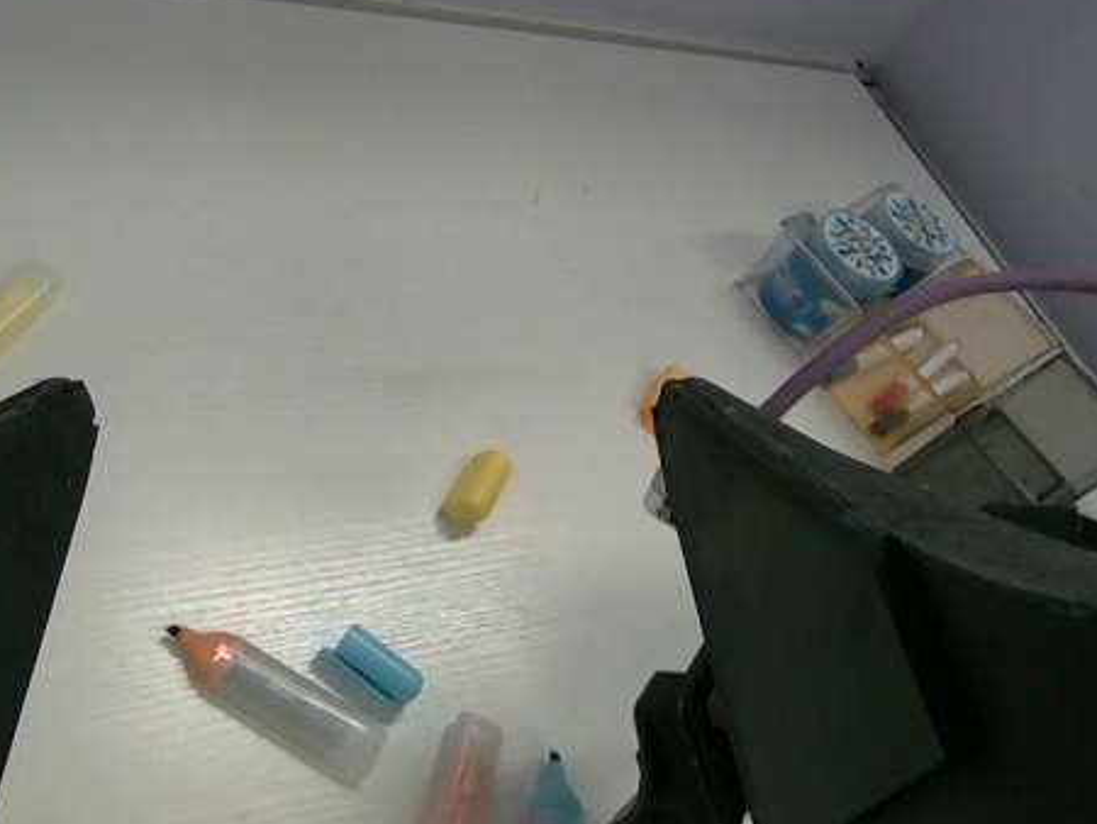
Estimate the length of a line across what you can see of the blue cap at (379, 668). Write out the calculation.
Physical size ≈ 3.9 cm
Endpoints: (340, 642), (417, 694)
Apparent size = √((417 - 340)² + (694 - 642)²) = 93 px
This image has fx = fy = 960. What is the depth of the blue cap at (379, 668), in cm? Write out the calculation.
Depth = focal length · physical size / apparent size = 960 · 3.9 / 93 = 40.3 cm
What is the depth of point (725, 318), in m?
0.655
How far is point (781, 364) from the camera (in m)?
0.647
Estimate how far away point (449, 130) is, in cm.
67.7
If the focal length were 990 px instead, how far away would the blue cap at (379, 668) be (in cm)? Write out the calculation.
Depth = focal length · physical size / apparent size = 990 · 3.9 / 93 = 41.5 cm
